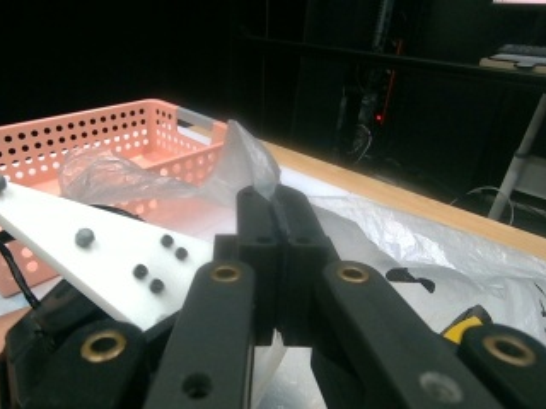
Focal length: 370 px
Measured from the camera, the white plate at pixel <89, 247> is 4 in away.
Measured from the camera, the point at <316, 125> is 65 in away.
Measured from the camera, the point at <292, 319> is 3 in away.
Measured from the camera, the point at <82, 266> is 4 in away.
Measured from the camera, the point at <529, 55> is 45 in away.
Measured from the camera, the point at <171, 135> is 21 in away.
